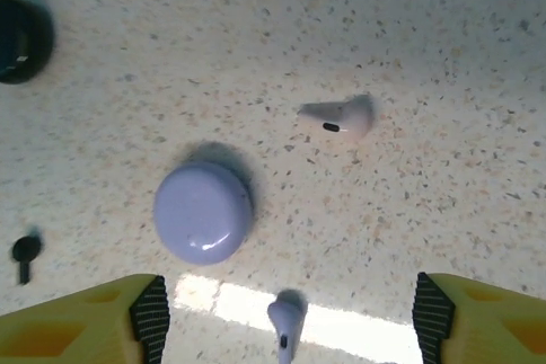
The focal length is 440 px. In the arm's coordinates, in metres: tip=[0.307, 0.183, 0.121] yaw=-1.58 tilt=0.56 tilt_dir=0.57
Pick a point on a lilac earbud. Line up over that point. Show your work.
Lilac earbud: at (284, 322)
Where the gripper would land: (368, 208)
Error right in the picture ≈ -0.038 m
Error up in the picture ≈ -0.052 m
Picture right, in the arm's axes = (cos(yaw), sin(yaw)) = (cos(-1.58), sin(-1.58)) = (-0.009, -1.000)
Picture up, in the arm's axes = (-sin(yaw), cos(yaw)) = (1.000, -0.009)
Move = error right * picture right + error up * picture up = -0.038 * (-0.009, -1.000) + (-0.052) * (1.000, -0.009) = (-0.052, 0.038) m
Target = tip + move = (0.307, 0.183) + (-0.052, 0.038) = (0.255, 0.221) m
Distance to move = sqrt((-0.052)^2 + 0.038^2) = 0.064 m
Lined up before moving (within 0.02 m)? 0.064 >= 0.02, so no
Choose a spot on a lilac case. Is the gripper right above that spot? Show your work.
Lilac case: at (203, 212)
Where the gripper would land: (368, 208)
Error right in the picture ≈ -0.072 m
Error up in the picture ≈ -0.002 m
Picture right, in the arm's axes = (cos(yaw), sin(yaw)) = (cos(-1.58), sin(-1.58)) = (-0.009, -1.000)
Picture up, in the arm's axes = (-sin(yaw), cos(yaw)) = (1.000, -0.009)
Move = error right * picture right + error up * picture up = -0.072 * (-0.009, -1.000) + (-0.002) * (1.000, -0.009) = (-0.001, 0.072) m
Target = tip + move = (0.307, 0.183) + (-0.001, 0.072) = (0.306, 0.255) m
Distance to move = sqrt((-0.001)^2 + 0.072^2) = 0.072 m
Lined up (within 0.02 m)? 0.072 >= 0.02, so no
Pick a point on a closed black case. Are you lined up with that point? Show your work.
Closed black case: at (12, 38)
Where the gripper would land: (368, 208)
Error right in the picture ≈ -0.187 m
Error up in the picture ≈ 0.086 m
Picture right, in the arm's axes = (cos(yaw), sin(yaw)) = (cos(-1.58), sin(-1.58)) = (-0.009, -1.000)
Picture up, in the arm's axes = (-sin(yaw), cos(yaw)) = (1.000, -0.009)
Move = error right * picture right + error up * picture up = -0.187 * (-0.009, -1.000) + 0.086 * (1.000, -0.009) = (0.088, 0.186) m
Target = tip + move = (0.307, 0.183) + (0.088, 0.186) = (0.395, 0.369) m
Distance to move = sqrt(0.088^2 + 0.186^2) = 0.206 m
Lined up (within 0.02 m)? 0.206 >= 0.02, so no
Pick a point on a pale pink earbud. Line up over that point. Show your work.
Pale pink earbud: at (336, 117)
Where the gripper would land: (368, 208)
Error right in the picture ≈ -0.013 m
Error up in the picture ≈ 0.041 m
Picture right, in the arm's axes = (cos(yaw), sin(yaw)) = (cos(-1.58), sin(-1.58)) = (-0.009, -1.000)
Picture up, in the arm's axes = (-sin(yaw), cos(yaw)) = (1.000, -0.009)
Move = error right * picture right + error up * picture up = -0.013 * (-0.009, -1.000) + 0.041 * (1.000, -0.009) = (0.041, 0.013) m
Target = tip + move = (0.307, 0.183) + (0.041, 0.013) = (0.348, 0.196) m
Distance to move = sqrt(0.041^2 + 0.013^2) = 0.043 m
Lined up before moving (within 0.02 m)? 0.043 >= 0.02, so no
